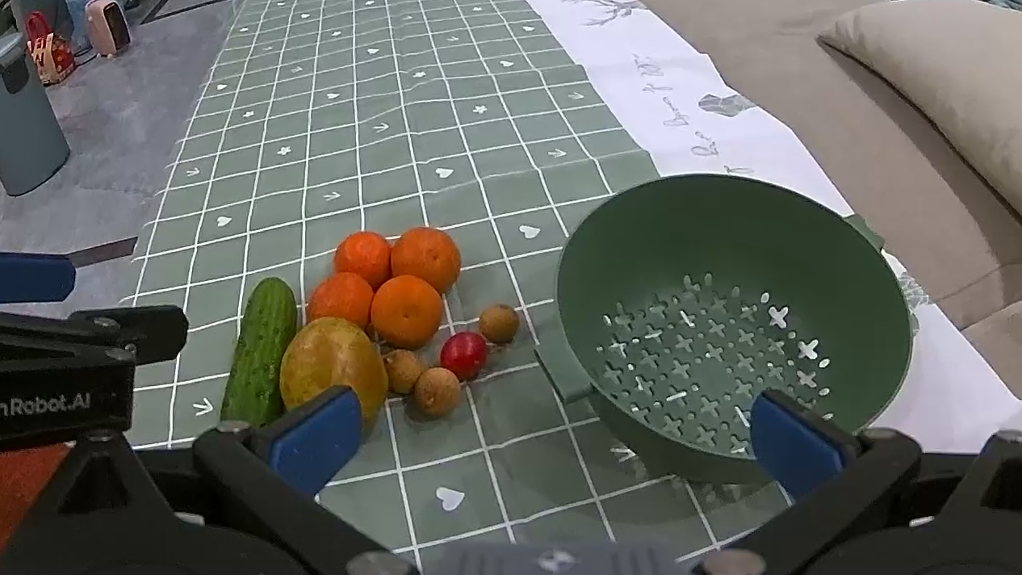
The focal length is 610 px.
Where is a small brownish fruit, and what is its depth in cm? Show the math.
Position in the image: (438, 392)
Edge pixels: (437, 367), (437, 417)
Size in pixels = 417 - 367 = 50 px
Real size: about 2.9 cm
Distance from the camera = focal length * real size / size in pixels = 610 * 2.9 / 50 = 35.4 cm
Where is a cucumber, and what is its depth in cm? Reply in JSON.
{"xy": [268, 326], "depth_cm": 34.4}
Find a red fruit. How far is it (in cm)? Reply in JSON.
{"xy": [466, 348], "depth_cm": 35.2}
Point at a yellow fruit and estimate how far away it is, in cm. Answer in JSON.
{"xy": [331, 352], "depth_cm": 29.8}
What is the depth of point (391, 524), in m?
0.289
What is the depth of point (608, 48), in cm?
69.6
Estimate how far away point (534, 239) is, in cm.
44.9
